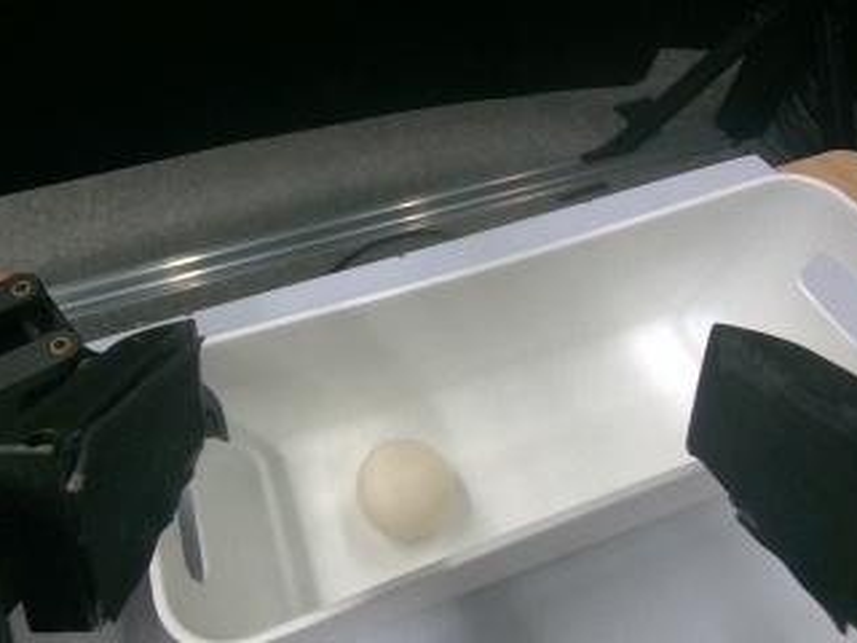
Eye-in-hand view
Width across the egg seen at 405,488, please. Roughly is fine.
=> 0.04 metres.
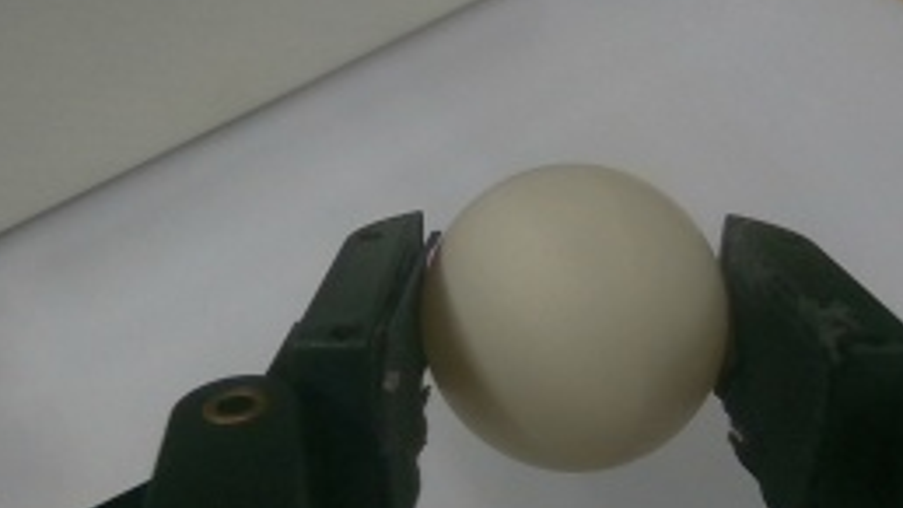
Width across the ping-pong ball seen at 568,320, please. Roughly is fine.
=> 0.04 metres.
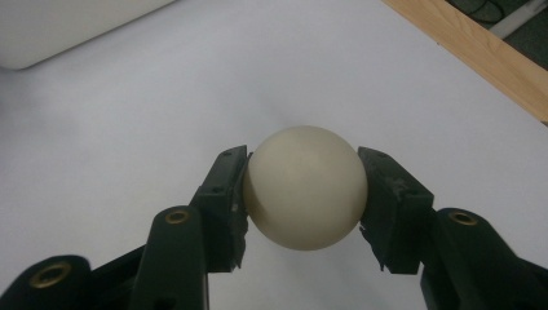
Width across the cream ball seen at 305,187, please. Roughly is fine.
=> 0.04 metres.
